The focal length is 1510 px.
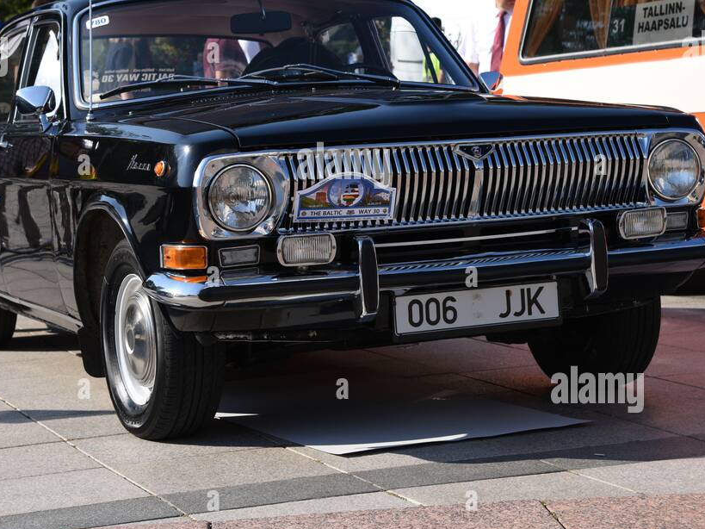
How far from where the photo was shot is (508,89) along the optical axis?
11511 millimetres

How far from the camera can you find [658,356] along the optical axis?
301 inches

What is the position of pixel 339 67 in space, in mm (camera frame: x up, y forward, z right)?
(886, 6759, -58)

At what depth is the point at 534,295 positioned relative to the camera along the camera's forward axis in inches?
223

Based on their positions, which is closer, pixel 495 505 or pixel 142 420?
pixel 495 505

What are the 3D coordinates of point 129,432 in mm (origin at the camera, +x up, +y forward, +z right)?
(-670, 6057, -893)

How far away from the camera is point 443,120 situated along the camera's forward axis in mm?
5583

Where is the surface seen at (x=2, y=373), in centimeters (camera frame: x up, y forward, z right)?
(-56, 775, -180)

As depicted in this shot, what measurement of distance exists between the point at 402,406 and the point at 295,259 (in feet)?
4.55

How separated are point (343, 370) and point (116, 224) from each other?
6.32ft

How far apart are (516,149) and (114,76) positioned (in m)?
1.93

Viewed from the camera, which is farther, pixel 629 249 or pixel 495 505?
pixel 629 249

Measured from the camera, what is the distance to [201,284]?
522 centimetres

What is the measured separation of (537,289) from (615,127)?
29.9 inches

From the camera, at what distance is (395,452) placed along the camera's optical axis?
18.4 ft

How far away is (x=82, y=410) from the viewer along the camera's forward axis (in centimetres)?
671

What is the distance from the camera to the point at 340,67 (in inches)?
266

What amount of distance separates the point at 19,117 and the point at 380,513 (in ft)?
11.5

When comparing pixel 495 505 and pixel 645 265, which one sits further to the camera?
pixel 645 265

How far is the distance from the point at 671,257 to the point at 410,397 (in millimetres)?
1404

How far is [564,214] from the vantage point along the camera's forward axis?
19.1ft
